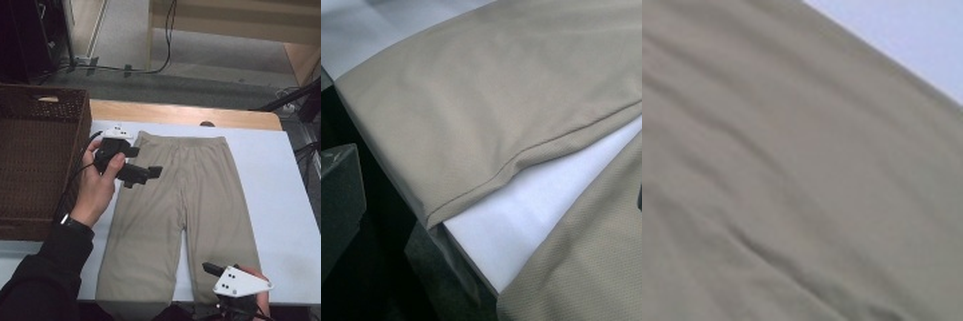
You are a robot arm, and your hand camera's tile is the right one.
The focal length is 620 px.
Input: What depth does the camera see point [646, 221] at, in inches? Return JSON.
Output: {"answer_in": 9.6}
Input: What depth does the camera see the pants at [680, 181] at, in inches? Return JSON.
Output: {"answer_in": 10.3}
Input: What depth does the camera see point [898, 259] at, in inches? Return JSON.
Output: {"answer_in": 11.4}
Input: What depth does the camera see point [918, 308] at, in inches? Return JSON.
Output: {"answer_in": 10.9}
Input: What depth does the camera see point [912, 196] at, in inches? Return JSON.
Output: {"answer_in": 12.5}
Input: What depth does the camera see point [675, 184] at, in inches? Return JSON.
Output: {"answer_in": 10.2}
